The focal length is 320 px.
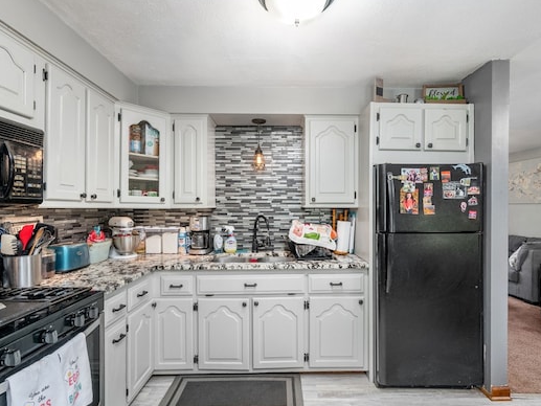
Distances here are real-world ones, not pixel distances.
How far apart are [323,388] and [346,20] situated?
2415 mm

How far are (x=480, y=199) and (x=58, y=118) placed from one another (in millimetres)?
2727

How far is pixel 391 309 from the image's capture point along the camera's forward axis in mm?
2244

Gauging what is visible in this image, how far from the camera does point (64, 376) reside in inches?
53.2

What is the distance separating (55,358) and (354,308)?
6.12 ft

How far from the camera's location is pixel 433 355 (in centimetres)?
223

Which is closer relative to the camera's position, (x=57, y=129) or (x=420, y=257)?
(x=57, y=129)

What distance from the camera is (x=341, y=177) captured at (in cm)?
273

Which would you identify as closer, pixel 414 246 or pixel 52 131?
pixel 52 131

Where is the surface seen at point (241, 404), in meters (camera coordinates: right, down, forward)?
(-0.19, 1.33, 2.13)

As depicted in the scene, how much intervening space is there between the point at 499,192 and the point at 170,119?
103 inches

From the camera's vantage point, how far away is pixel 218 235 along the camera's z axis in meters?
2.91

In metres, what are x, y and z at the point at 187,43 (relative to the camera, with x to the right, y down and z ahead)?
(-0.52, -1.01, 2.05)

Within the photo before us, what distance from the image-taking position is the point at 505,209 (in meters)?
2.16

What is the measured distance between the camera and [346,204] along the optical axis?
107 inches

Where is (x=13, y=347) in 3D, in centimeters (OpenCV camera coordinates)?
(-90, 51, 116)

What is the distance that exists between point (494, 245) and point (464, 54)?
1.32m

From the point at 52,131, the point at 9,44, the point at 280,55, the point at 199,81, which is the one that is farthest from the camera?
the point at 199,81

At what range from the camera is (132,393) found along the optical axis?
6.86ft

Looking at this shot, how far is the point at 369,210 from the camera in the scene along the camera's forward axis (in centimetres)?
237

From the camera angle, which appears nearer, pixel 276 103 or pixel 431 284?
pixel 431 284

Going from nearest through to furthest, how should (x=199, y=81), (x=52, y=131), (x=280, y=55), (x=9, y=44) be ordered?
(x=9, y=44), (x=52, y=131), (x=280, y=55), (x=199, y=81)

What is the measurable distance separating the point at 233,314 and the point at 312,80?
1.95 m
